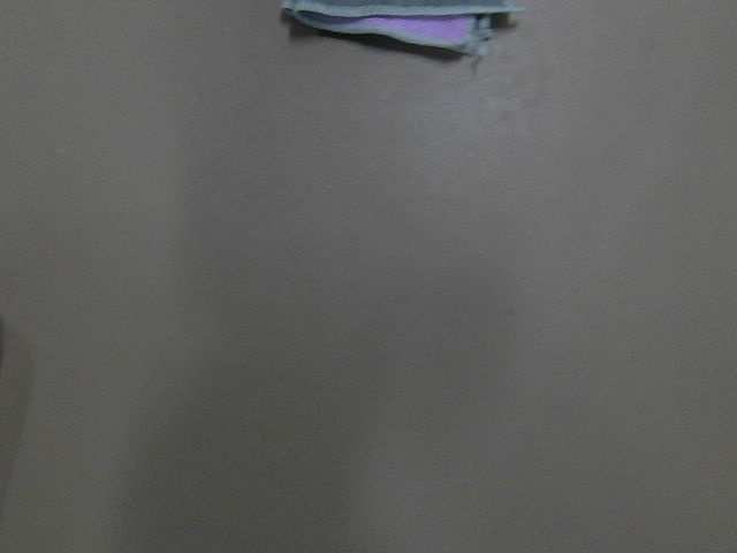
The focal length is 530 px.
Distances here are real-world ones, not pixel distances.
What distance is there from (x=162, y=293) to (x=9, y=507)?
0.456ft

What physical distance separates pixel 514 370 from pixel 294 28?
235 millimetres

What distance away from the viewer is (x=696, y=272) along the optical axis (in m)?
0.292

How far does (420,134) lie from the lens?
0.306 m

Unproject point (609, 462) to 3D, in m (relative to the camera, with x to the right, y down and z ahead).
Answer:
(0.126, 0.099, 0.281)

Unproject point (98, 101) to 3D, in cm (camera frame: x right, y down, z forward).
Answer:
(-16.0, -10.2, 31.3)

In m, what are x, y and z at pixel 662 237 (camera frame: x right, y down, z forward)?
(0.162, -0.020, 0.295)

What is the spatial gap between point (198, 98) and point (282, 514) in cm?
23.8

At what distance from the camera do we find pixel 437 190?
30.2 centimetres

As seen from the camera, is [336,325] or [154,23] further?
[154,23]

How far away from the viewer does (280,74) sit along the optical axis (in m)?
0.313

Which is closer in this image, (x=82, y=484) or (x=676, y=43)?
(x=82, y=484)

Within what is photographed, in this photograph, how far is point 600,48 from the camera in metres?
0.310

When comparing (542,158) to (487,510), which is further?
(542,158)

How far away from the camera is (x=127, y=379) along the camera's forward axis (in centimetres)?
29.2

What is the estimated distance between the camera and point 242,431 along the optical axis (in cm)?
28.8

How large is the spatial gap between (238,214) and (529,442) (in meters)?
0.202

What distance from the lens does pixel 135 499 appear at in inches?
11.18

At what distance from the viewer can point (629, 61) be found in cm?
30.9

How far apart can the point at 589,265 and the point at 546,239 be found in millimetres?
27

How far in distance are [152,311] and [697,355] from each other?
0.979ft
